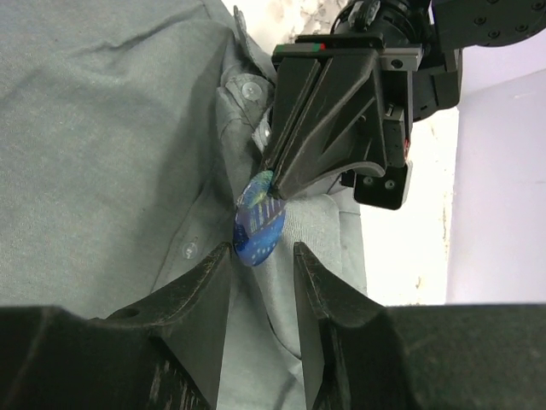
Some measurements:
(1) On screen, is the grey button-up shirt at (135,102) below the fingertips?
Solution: No.
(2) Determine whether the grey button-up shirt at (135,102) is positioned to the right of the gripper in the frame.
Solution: No
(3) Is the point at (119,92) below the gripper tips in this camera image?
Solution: No.
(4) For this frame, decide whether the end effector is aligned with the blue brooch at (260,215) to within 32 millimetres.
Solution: Yes
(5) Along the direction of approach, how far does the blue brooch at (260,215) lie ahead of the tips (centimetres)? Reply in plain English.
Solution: The blue brooch at (260,215) lies ahead of the gripper tips, along the gripper axis, by 0.9 centimetres.
